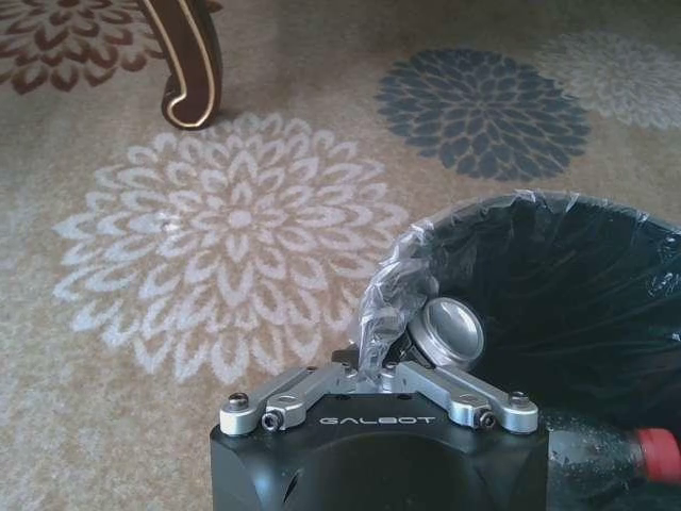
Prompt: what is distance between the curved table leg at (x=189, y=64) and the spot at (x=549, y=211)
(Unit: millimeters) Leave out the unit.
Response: 537

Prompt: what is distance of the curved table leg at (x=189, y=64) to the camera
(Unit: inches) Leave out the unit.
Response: 23

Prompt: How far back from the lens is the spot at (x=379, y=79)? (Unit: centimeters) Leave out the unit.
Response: 77

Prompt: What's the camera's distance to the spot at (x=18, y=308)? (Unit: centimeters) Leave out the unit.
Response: 47

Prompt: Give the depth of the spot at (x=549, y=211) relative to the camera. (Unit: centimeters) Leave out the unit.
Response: 22

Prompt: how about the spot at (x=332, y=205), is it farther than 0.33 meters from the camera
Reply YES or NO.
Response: YES

